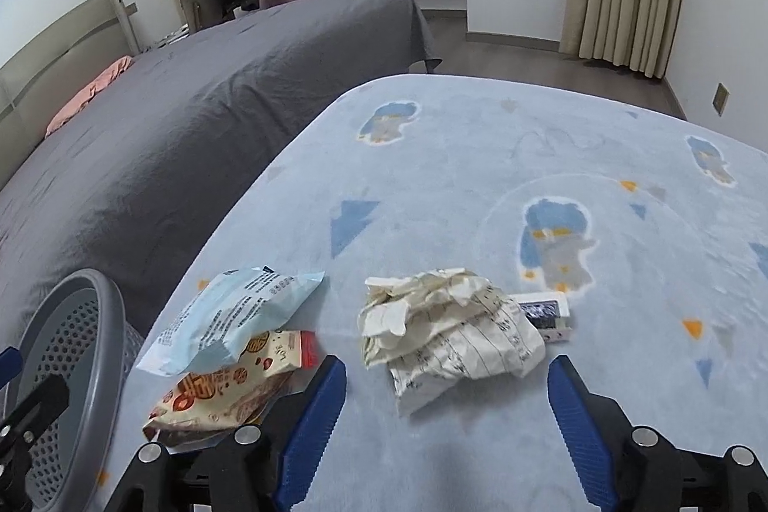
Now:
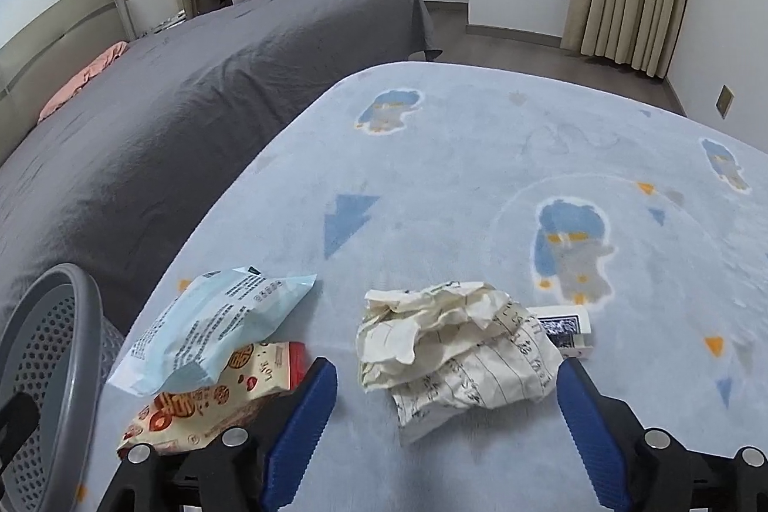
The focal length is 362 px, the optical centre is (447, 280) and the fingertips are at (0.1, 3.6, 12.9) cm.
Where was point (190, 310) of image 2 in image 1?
[213, 302]
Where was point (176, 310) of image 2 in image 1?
[199, 303]
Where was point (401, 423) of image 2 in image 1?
[398, 393]
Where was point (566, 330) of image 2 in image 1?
[546, 314]
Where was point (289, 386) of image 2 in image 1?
[301, 367]
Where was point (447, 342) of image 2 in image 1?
[435, 320]
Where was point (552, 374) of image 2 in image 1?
[531, 350]
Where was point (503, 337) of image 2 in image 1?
[484, 316]
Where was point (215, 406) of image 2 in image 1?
[234, 385]
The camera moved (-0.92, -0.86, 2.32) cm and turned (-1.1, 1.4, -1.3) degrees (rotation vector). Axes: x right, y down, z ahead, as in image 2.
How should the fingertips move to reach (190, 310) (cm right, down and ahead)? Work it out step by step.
In image 1: (213, 302)
Lens distortion: too large to triangulate
Depth ~ 13.8 cm
Right of the camera ~ -12.0 cm
Down from the camera ~ 1.4 cm
Offset = (right, down, depth) - fingertips = (-12.0, 1.4, 13.8) - (0.1, 3.6, 12.9) = (-12.1, -2.2, 0.9) cm
Is that point where the fingertips would close? no
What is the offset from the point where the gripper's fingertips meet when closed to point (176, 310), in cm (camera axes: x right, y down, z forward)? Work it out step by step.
In image 1: (199, 303)
Lens distortion: too large to triangulate
Depth ~ 13.7 cm
Right of the camera ~ -13.0 cm
Down from the camera ~ 1.5 cm
Offset = (right, down, depth) - fingertips = (-13.0, 1.5, 13.7) - (0.1, 3.6, 12.9) = (-13.1, -2.1, 0.8) cm
Is that point where the fingertips would close? no
